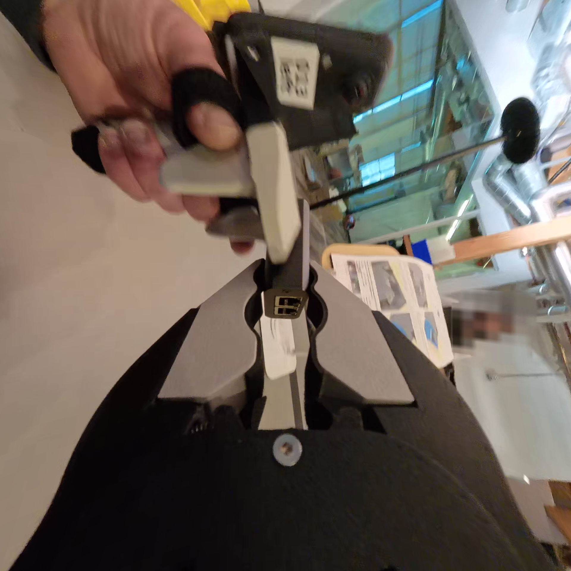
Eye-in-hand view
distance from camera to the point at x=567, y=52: 2169 millimetres
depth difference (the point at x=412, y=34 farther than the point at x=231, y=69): 4216 millimetres
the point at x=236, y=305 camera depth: 96 millimetres
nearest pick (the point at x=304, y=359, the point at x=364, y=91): The point at x=364, y=91
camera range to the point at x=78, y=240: 249 millimetres
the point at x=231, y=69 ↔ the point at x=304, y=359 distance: 692 millimetres
